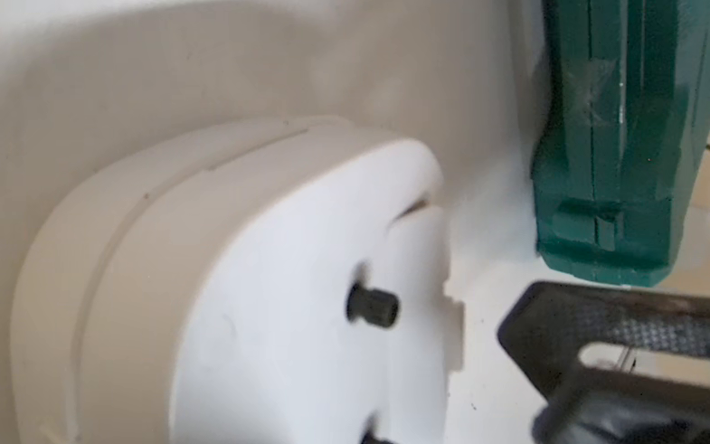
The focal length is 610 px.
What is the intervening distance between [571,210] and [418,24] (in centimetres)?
15.9

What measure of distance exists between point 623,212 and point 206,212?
0.27 meters

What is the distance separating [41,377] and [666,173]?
11.19 inches

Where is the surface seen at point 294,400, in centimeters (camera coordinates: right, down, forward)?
(-1.0, 2.5, 9.6)

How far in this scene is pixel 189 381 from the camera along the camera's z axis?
0.245ft

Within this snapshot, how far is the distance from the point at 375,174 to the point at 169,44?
0.141 ft

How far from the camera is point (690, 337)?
0.15 meters

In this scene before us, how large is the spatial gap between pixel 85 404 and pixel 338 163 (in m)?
0.05

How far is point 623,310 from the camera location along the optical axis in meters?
0.15

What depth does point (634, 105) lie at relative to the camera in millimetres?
309

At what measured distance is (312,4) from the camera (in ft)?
0.47

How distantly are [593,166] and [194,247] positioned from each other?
26.0cm

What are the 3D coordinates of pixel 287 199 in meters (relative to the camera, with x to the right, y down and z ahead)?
(-0.010, -0.003, 0.088)

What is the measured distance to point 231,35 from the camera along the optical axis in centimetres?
12.1

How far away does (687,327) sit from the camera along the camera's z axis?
0.481ft

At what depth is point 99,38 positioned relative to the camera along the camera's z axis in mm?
92

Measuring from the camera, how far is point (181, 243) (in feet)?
0.26

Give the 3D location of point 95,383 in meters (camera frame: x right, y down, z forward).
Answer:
(-0.034, 0.021, 0.076)
